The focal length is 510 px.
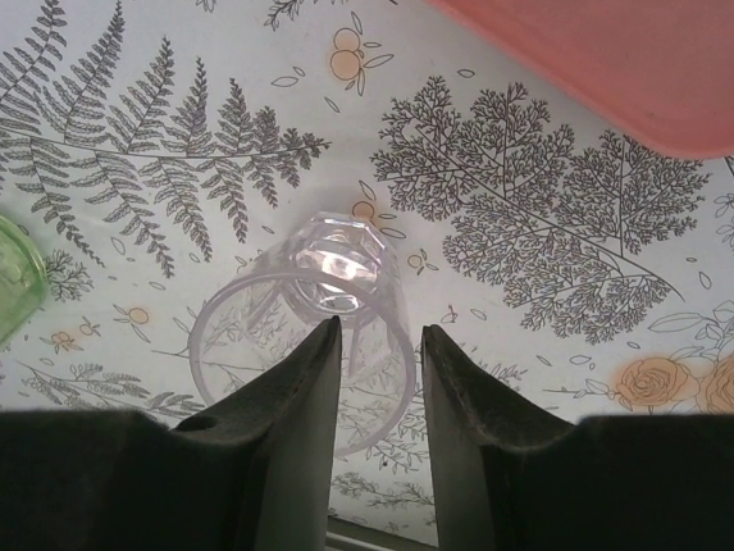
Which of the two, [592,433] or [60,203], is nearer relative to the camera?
[592,433]

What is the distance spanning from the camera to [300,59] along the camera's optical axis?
0.564ft

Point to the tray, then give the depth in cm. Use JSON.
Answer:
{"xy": [641, 41], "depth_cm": 15.5}

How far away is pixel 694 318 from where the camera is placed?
198 mm

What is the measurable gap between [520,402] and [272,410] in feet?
0.140

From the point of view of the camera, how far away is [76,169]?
19.8 centimetres

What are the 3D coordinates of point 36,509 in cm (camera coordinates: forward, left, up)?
(3.2, 2.1, -1.5)

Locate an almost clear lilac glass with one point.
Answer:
(320, 297)

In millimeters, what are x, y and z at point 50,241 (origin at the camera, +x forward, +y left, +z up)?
(214, 132, 14)

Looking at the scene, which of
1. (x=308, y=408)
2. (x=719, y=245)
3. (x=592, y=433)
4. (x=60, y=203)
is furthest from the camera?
(x=60, y=203)

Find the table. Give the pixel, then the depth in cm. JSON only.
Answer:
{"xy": [551, 221], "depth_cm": 18.7}

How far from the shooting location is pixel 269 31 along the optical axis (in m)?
0.169

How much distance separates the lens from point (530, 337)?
20.9 cm

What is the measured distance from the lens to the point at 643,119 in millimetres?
165

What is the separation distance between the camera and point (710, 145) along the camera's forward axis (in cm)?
16.2

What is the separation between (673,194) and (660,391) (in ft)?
0.296

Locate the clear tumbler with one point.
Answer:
(333, 272)

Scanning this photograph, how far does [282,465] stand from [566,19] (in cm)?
15.7

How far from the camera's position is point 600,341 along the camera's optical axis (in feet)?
0.679

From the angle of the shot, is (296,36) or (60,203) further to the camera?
(60,203)

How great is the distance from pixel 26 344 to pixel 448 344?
0.213m
